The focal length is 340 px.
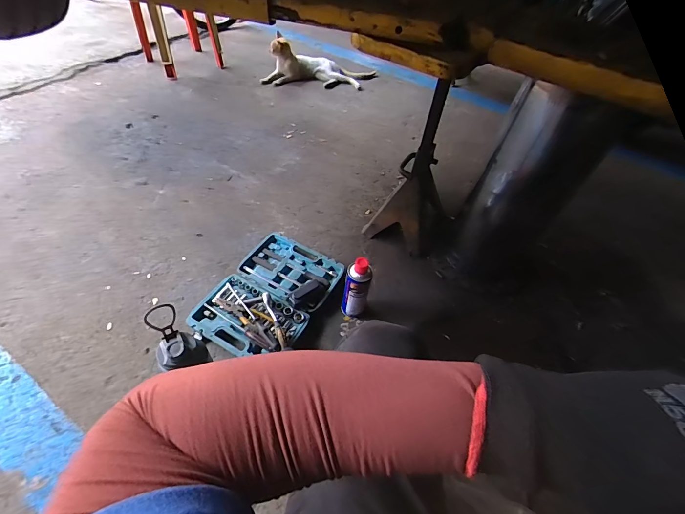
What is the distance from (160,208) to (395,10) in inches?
36.22

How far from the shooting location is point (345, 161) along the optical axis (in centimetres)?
135.0

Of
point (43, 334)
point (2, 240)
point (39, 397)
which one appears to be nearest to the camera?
point (39, 397)

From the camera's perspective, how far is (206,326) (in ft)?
2.834

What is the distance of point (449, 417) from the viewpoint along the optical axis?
0.177 m

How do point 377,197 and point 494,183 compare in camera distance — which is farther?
point 377,197

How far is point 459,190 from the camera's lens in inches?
53.66

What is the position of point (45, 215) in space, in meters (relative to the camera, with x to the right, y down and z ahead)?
(-0.949, -0.132, 1.085)

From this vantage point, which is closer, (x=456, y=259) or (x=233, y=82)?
(x=456, y=259)

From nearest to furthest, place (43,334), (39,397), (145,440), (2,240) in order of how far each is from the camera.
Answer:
(145,440), (39,397), (43,334), (2,240)

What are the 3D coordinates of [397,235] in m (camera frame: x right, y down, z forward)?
(0.172, -0.068, 1.061)

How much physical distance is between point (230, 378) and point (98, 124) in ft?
5.457

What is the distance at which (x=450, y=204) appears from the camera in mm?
1257

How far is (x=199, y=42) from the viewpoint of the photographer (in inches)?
73.06

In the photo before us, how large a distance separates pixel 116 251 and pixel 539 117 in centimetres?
117.2

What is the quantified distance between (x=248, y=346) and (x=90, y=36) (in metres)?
2.076

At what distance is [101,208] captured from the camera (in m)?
1.123

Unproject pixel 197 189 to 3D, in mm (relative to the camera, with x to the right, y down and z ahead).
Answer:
(-511, -239, 1199)

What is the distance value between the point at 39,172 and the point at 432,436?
1.567 meters

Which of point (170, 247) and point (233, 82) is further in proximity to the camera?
point (233, 82)

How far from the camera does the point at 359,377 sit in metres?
0.198

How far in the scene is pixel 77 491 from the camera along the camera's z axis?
0.157 m

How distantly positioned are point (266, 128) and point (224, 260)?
0.713 meters
